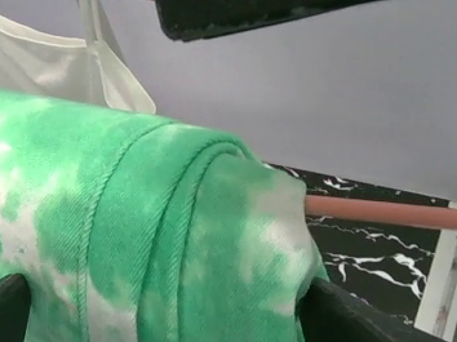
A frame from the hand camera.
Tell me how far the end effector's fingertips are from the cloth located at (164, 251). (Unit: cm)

approximately 3.2 centimetres

